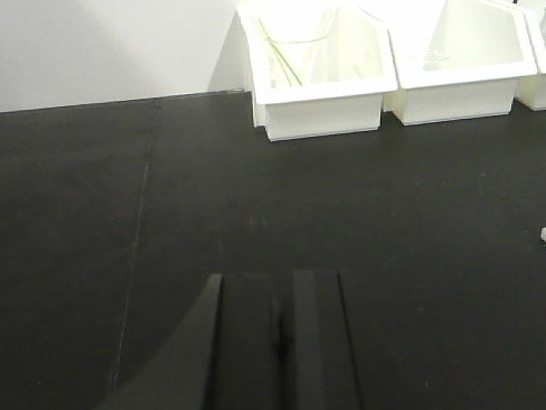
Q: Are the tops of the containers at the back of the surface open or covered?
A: The tops of the containers are open.
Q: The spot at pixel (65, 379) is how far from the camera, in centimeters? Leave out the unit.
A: 34.5
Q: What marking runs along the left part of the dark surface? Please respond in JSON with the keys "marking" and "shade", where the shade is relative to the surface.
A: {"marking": "thin line", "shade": "lighter"}
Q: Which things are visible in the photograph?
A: The photograph shows white bins, a dark surface, a pale wall, dark gripper fingers and part of a small white object at the right edge.
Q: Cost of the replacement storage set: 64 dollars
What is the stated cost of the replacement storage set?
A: The stated cost of the replacement storage set is 64 dollars.
